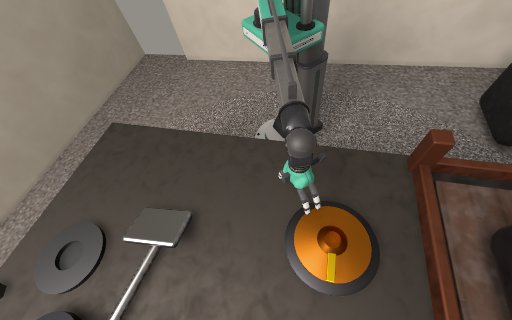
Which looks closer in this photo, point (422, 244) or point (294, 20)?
point (422, 244)

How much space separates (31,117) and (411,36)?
351.1cm

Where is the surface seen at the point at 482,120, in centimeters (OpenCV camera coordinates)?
(185.4, -32.3, 181.2)

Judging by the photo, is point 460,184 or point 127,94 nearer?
point 460,184

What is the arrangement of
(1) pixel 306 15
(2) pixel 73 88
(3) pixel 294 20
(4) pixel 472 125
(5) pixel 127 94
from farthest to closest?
(5) pixel 127 94
(2) pixel 73 88
(4) pixel 472 125
(3) pixel 294 20
(1) pixel 306 15

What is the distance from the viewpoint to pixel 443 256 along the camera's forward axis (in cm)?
60.4

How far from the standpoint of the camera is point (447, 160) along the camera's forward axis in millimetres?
756

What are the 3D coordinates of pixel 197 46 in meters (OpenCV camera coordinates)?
(-0.710, -1.377, 2.686)

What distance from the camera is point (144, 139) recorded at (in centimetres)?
108.4

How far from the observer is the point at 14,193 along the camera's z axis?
1.899 metres

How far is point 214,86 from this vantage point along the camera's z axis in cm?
250.2

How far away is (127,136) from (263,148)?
2.286 ft

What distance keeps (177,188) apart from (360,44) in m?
2.295

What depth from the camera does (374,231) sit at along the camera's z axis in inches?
28.39

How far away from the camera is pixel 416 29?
2.008 meters

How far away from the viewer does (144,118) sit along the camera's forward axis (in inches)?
92.56

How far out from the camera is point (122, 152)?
1055 mm

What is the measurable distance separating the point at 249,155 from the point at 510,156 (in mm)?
1997

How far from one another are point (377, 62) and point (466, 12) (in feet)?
2.325

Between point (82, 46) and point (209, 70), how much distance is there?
1.290 m

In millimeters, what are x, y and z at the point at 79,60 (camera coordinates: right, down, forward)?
(-1808, -1019, 2267)

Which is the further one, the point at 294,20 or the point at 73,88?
the point at 73,88

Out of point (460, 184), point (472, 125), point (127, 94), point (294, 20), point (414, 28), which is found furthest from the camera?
point (127, 94)
